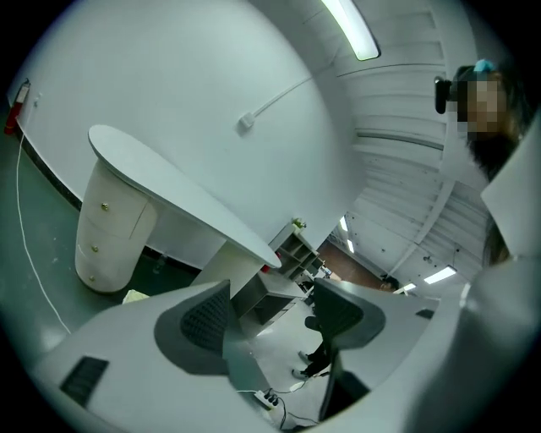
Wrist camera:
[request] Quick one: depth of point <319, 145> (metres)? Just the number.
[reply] 1.24
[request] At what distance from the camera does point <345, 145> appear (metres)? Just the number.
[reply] 1.42
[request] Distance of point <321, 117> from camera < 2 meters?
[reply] yes
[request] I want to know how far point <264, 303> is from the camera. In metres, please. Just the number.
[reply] 1.63
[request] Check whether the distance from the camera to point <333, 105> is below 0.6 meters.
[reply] no
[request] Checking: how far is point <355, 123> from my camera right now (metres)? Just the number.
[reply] 1.34
